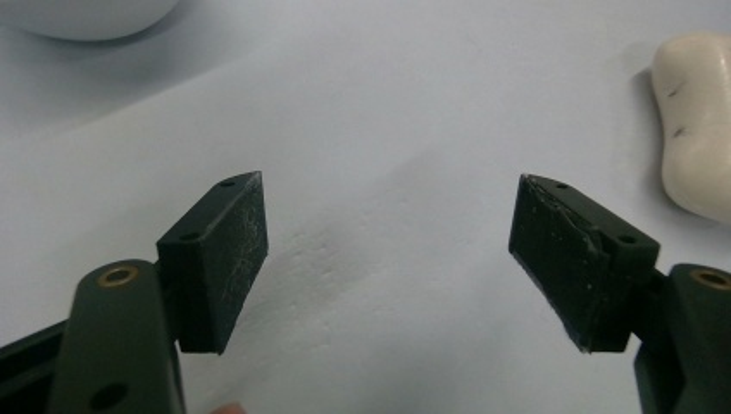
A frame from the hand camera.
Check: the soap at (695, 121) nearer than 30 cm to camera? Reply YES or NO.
YES
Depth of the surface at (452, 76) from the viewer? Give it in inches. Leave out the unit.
6.9
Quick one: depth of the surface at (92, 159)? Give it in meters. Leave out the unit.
0.136
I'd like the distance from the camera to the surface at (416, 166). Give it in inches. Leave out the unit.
6.1
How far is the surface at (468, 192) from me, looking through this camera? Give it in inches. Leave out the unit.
6.1
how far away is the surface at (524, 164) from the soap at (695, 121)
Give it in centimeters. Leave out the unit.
7.3
